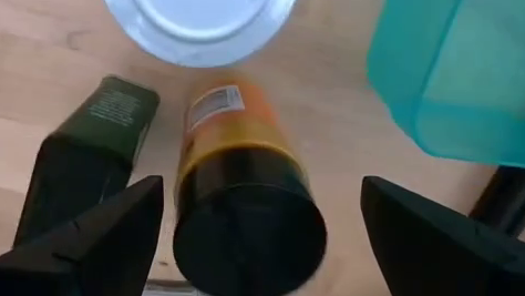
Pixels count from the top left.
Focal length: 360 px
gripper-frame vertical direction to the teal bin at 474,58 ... up
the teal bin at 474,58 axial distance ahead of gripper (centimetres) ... 10.2
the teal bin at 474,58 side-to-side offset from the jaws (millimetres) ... 125 to the right
